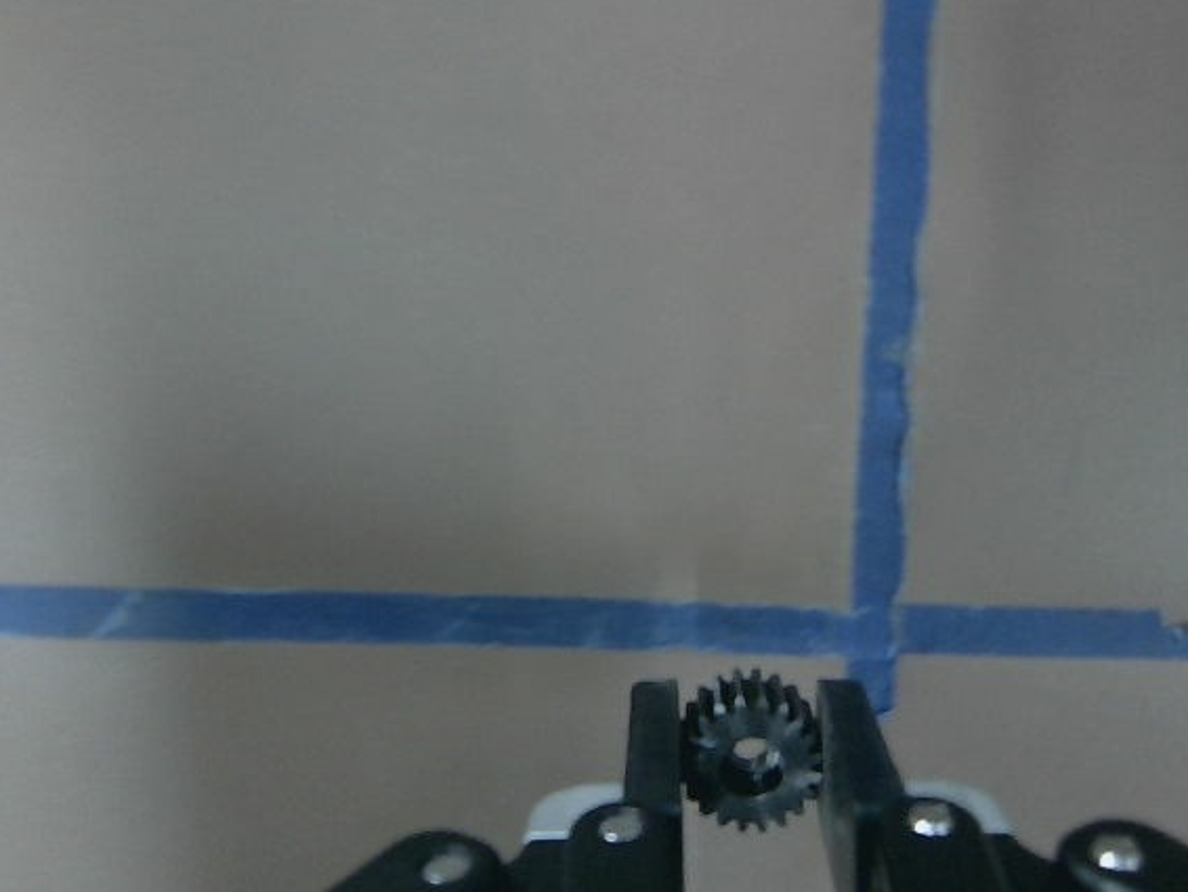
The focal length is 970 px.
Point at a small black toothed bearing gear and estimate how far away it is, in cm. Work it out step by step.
Position in the image: (752, 733)
Endpoints: (751, 674), (751, 823)
Span in the image = 823 − 674 = 149 px
Physical span ≈ 2.2 cm
Distance = focal length × physical span / span in the image = 970 × 2.2 / 149 = 14.3 cm
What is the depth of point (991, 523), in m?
0.180
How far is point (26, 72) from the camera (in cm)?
16.3
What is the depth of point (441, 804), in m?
0.185
